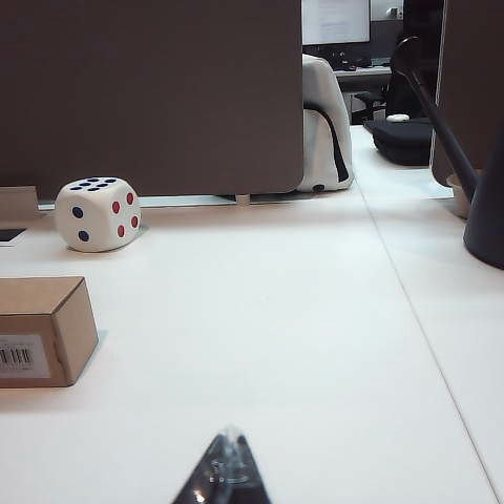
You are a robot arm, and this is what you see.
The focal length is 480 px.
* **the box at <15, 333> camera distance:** 36.1 centimetres
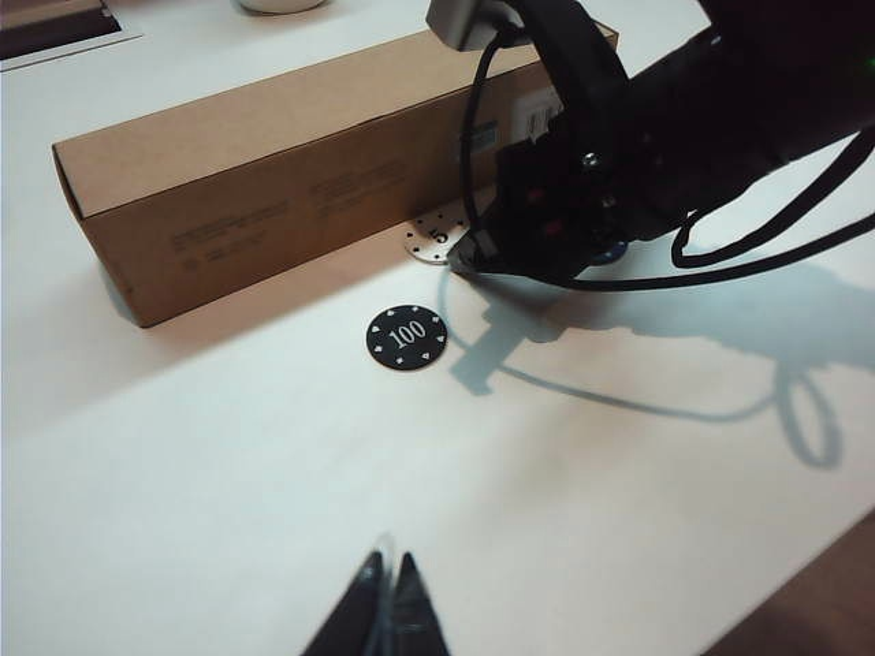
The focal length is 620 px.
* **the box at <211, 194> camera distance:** 27.2 centimetres
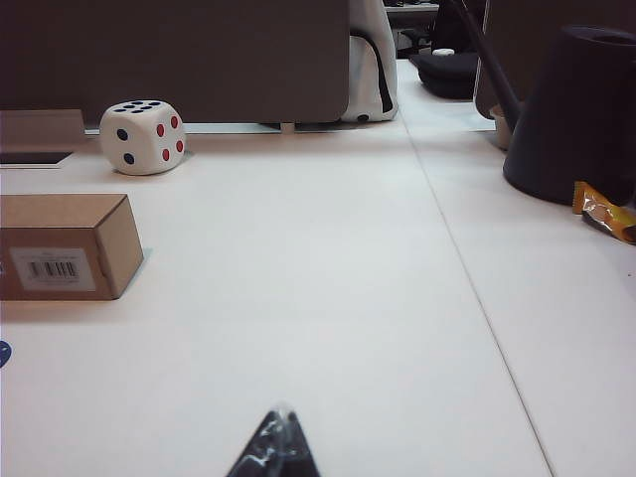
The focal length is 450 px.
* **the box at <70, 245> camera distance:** 34.6 centimetres
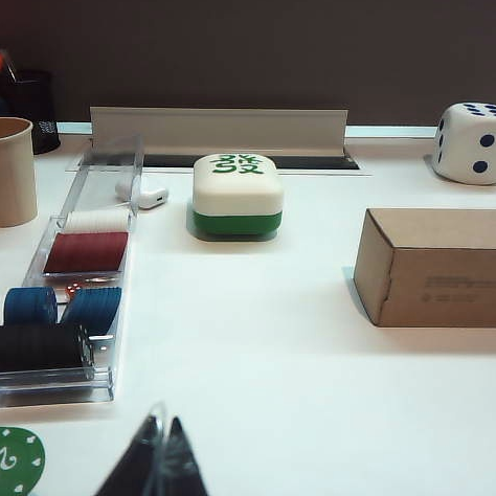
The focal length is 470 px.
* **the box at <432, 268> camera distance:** 32.6 centimetres
